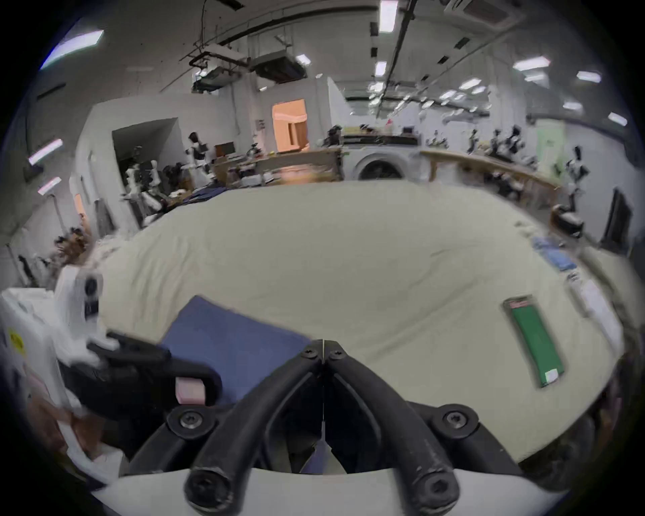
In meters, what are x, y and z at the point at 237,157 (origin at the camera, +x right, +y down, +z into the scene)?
(-2.455, -2.925, 4.686)

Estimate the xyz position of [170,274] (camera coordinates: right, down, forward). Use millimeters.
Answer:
(-385, 42, 384)

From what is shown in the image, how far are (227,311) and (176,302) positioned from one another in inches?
5.49

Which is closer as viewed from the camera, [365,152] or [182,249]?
[182,249]

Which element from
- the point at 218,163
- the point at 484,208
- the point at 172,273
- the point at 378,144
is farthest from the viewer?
the point at 218,163

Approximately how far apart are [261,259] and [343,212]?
1.004 ft

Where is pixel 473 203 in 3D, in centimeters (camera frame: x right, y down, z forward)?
(62.0, -22.7, 60.6)

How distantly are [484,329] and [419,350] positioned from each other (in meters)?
0.115

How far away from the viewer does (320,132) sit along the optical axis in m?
5.240

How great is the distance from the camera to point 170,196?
2.461 m

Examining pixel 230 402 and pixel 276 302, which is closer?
pixel 230 402

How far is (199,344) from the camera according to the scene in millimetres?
228

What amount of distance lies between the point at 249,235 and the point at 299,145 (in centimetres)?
640.9

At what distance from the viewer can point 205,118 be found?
3.743 meters

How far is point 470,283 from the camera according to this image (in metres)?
0.273

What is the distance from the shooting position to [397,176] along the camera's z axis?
4.268 ft

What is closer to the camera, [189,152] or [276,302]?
[276,302]

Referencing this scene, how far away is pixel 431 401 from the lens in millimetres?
144

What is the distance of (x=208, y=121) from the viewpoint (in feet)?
12.666

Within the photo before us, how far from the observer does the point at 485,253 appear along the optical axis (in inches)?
13.25

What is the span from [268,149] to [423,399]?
703.1cm

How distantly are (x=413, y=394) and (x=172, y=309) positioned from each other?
1.354 ft

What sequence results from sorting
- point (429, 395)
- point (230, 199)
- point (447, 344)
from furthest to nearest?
point (230, 199) > point (447, 344) > point (429, 395)
